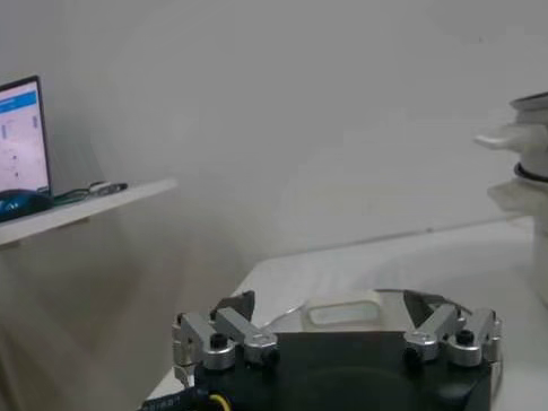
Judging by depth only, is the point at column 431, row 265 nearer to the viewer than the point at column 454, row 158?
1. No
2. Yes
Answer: 2. Yes
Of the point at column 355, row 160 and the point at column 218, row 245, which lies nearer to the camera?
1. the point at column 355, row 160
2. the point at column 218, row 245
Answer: 1. the point at column 355, row 160
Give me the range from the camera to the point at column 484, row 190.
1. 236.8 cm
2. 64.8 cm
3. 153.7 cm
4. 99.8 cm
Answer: 2. 64.8 cm
